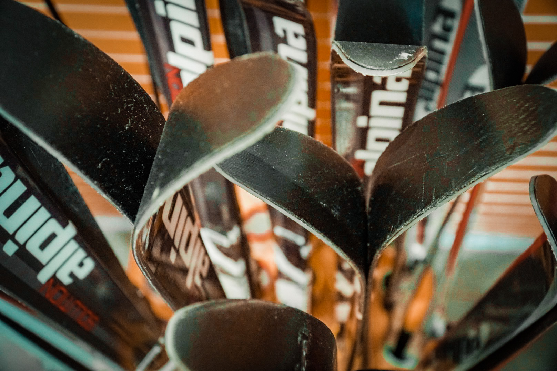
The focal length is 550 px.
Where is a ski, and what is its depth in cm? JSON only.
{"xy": [249, 338], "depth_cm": 19.6}
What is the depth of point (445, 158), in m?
0.198
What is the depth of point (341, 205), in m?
0.214
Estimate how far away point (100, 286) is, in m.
0.276
